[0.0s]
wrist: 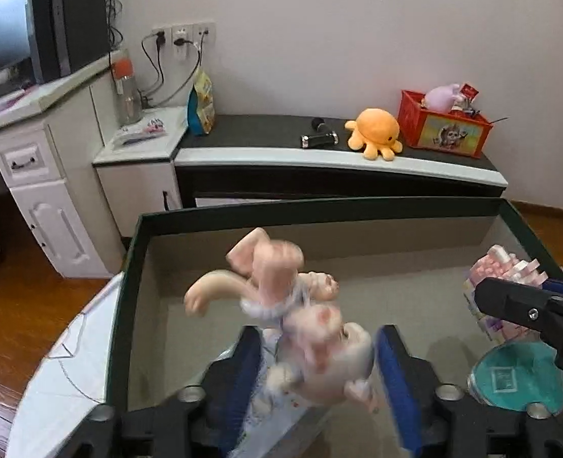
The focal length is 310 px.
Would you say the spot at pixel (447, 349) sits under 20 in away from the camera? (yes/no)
Yes
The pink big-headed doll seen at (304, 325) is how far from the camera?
Around 3.7 in
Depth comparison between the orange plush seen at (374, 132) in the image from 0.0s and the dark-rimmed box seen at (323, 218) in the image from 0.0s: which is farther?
The orange plush
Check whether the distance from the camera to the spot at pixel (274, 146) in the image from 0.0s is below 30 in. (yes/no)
No
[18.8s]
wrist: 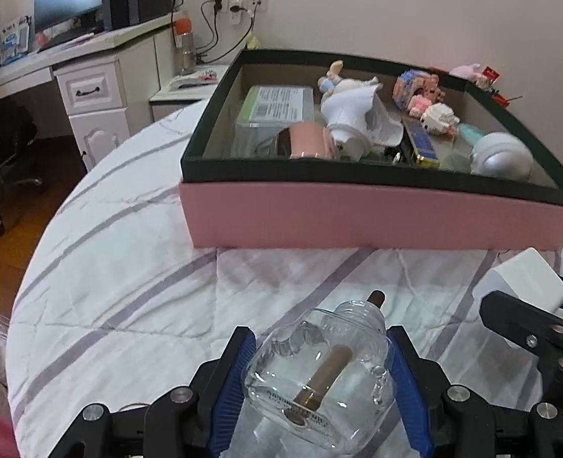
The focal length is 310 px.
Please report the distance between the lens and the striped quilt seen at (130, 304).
Around 5.8 in
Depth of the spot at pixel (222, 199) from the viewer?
Around 6.2 in
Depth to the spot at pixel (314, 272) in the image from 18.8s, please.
Around 6.6 in
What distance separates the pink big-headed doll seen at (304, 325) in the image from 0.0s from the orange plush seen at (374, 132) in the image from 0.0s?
Around 37.7 in
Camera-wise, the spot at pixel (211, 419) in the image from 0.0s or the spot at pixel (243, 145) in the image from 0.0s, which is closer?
The spot at pixel (211, 419) in the image from 0.0s
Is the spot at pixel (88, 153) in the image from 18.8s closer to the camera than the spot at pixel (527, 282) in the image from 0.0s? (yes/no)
No
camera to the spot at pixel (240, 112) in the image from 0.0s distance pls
Around 47.1 in
